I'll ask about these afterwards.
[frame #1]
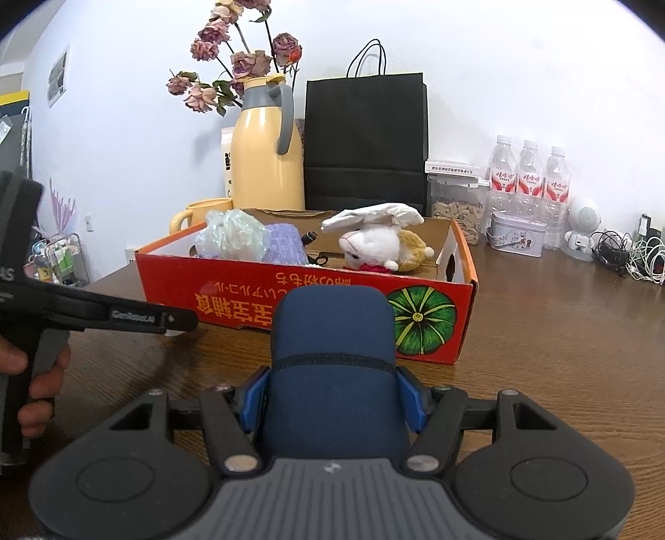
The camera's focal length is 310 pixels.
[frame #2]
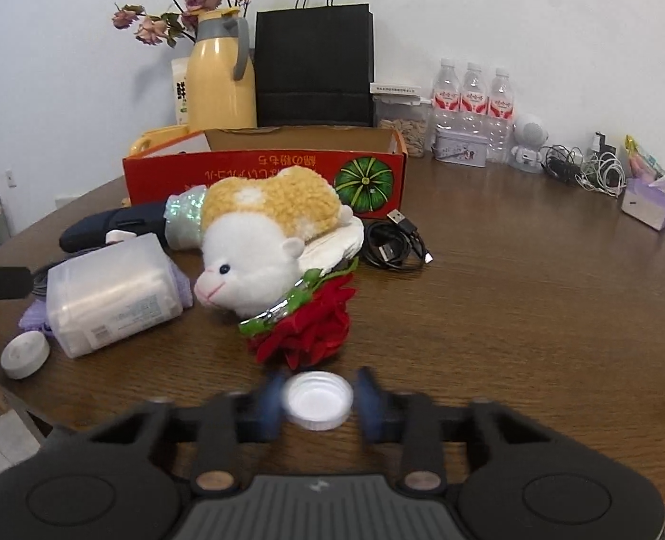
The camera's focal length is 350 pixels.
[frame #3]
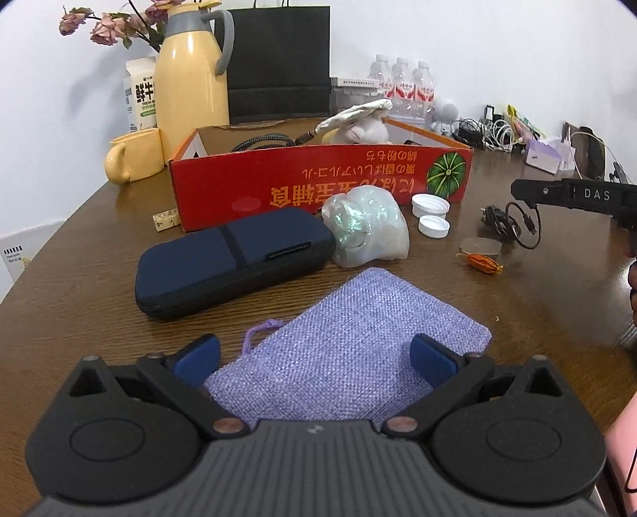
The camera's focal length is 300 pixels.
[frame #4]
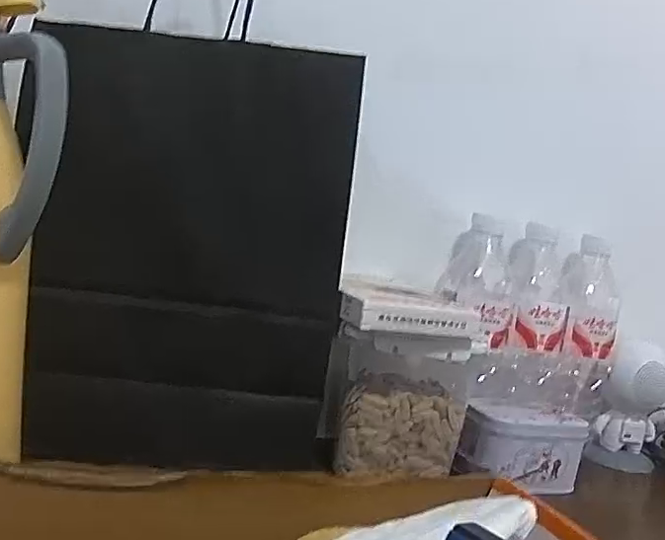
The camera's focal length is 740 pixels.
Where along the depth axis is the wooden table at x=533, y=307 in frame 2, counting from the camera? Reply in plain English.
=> The picture puts the wooden table at x=533, y=307 in frame 2 at a depth of 23.2 cm.
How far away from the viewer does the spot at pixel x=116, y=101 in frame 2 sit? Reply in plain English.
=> From the look of it, the spot at pixel x=116, y=101 in frame 2 is 87.1 cm from the camera.
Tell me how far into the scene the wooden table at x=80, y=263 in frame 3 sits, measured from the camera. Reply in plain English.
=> The depth of the wooden table at x=80, y=263 in frame 3 is 22.7 cm.
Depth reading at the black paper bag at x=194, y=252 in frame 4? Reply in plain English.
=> Seen from the camera, the black paper bag at x=194, y=252 in frame 4 lies at a depth of 53.3 cm.
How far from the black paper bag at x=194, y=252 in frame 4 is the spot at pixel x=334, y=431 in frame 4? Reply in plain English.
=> In the real scene, the spot at pixel x=334, y=431 in frame 4 and the black paper bag at x=194, y=252 in frame 4 are separated by 18.9 cm, point to point.
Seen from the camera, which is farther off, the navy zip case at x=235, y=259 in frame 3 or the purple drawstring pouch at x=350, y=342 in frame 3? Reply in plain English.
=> Between the navy zip case at x=235, y=259 in frame 3 and the purple drawstring pouch at x=350, y=342 in frame 3, the object deeper in the scene is the navy zip case.
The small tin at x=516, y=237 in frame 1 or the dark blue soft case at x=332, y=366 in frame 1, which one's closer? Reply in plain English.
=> Out of the dark blue soft case at x=332, y=366 in frame 1 and the small tin at x=516, y=237 in frame 1, closest to the camera is the dark blue soft case.
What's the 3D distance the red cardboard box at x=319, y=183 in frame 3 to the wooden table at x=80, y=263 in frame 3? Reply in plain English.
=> The red cardboard box at x=319, y=183 in frame 3 and the wooden table at x=80, y=263 in frame 3 sit about 25.3 cm from each other.
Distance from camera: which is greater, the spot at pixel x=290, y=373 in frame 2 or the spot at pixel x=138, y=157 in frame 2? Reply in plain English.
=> Between the spot at pixel x=290, y=373 in frame 2 and the spot at pixel x=138, y=157 in frame 2, the more distant from the lens is the spot at pixel x=138, y=157 in frame 2.
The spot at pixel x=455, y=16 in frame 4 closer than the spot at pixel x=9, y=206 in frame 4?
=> No.
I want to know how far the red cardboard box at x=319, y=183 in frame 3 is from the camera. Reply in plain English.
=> Seen from the camera, the red cardboard box at x=319, y=183 in frame 3 lies at a depth of 27.3 cm.
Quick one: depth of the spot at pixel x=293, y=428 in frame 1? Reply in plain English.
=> The estimated depth of the spot at pixel x=293, y=428 in frame 1 from the camera is 10.4 cm.
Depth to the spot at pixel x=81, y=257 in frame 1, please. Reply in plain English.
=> The spot at pixel x=81, y=257 in frame 1 has a depth from the camera of 132.8 cm.
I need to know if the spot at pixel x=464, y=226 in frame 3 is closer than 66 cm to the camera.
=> Yes.
